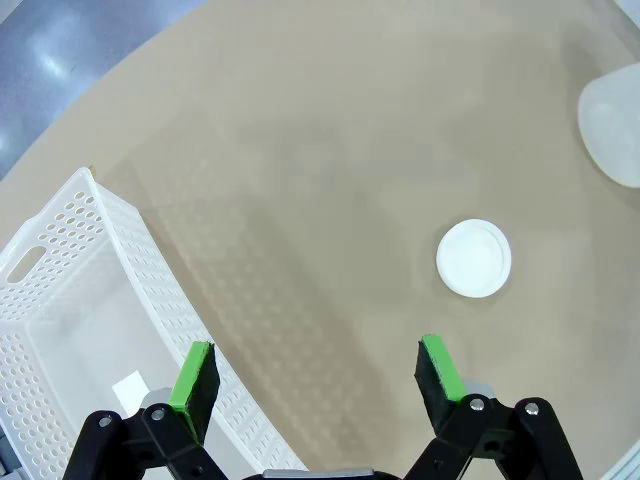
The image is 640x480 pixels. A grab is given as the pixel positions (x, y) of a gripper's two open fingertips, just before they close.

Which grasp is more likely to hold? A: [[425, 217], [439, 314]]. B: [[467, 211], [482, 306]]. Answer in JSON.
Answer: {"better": "B", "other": "slips"}

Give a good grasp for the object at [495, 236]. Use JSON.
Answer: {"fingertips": [[456, 209], [485, 311]]}

